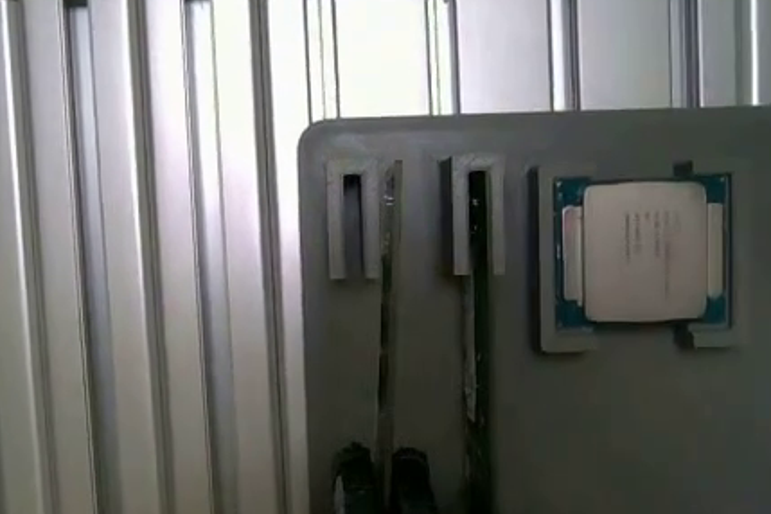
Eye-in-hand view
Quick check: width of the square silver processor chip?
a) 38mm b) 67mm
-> a
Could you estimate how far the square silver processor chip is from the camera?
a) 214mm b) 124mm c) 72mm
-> a
